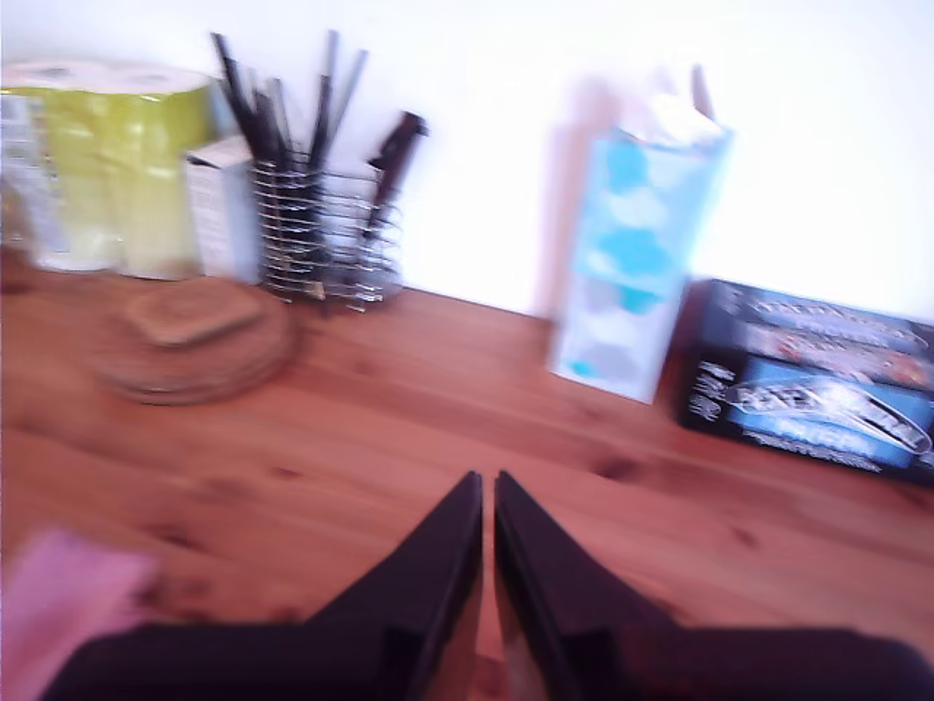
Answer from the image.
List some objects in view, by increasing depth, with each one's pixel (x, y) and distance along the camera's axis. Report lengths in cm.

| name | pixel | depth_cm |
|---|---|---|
| pink cloth | [64, 590] | 39.9 |
| blue and white carton | [645, 206] | 53.9 |
| black box | [839, 384] | 54.4 |
| round wooden board | [123, 357] | 59.8 |
| round wooden board | [253, 377] | 62.2 |
| black utensil | [232, 86] | 62.8 |
| black utensil | [318, 140] | 68.7 |
| black utensil | [397, 149] | 69.3 |
| paper towel roll pack | [95, 152] | 69.5 |
| black utensil | [275, 86] | 71.0 |
| white box | [226, 230] | 72.5 |
| wire mesh basket | [324, 237] | 74.4 |

